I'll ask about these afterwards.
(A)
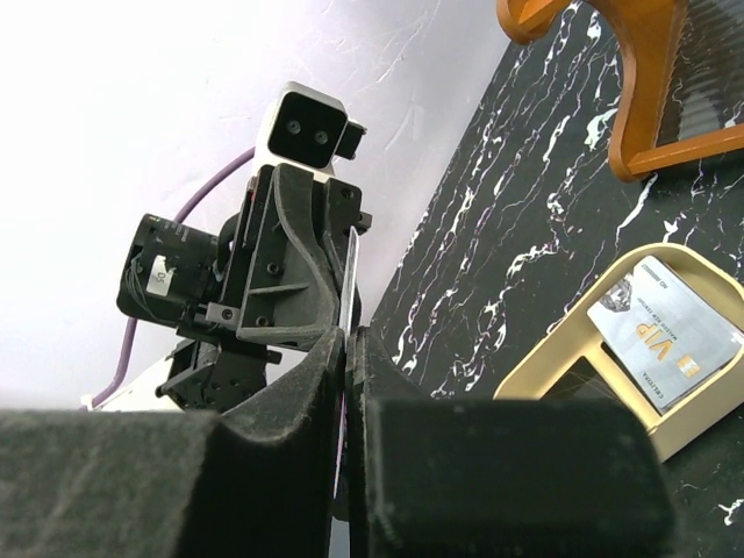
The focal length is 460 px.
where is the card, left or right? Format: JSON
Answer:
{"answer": "right"}
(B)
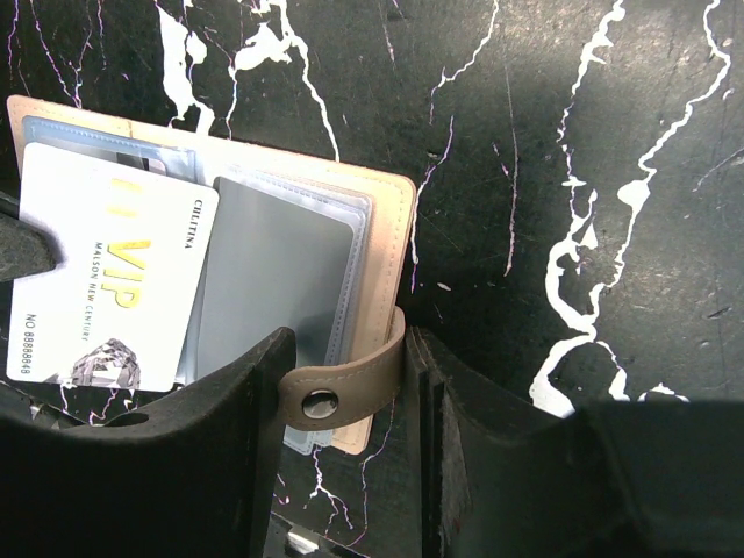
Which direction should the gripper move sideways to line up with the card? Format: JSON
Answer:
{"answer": "left"}
